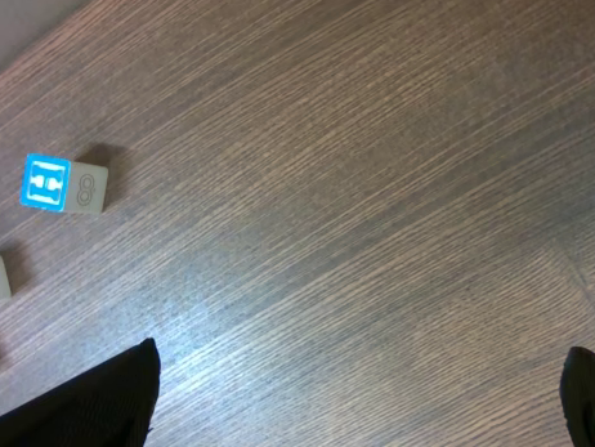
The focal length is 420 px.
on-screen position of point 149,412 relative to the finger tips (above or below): Below.
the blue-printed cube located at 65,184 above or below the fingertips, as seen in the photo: Above.
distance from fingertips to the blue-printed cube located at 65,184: 9.0 inches.
